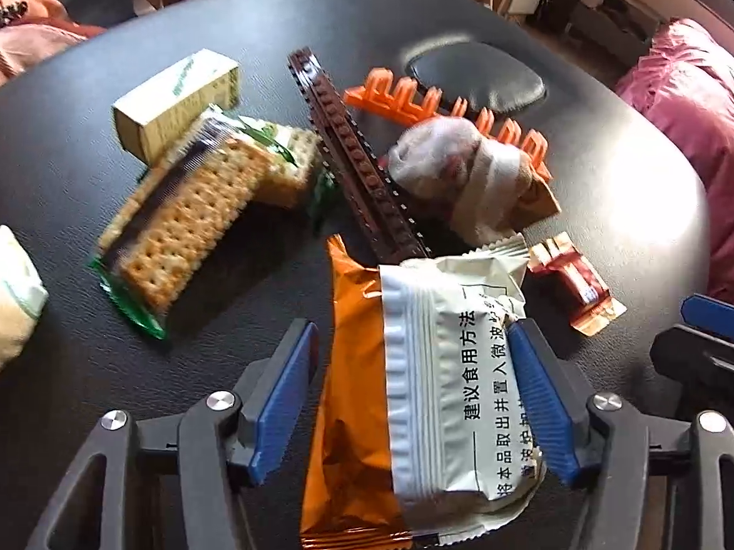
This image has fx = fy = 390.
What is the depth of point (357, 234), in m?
0.20
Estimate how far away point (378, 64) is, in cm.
30.4
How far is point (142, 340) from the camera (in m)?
0.13
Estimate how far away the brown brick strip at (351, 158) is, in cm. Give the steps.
Actual span: about 2.2 cm
Edges: (330, 171), (370, 148)
Span in the image = sqrt((370 - 330)^2 + (171 - 148)^2) = 46 px
Distance = focal length * actual span / span in the image = 390 * 2.2 / 46 = 18.7 cm
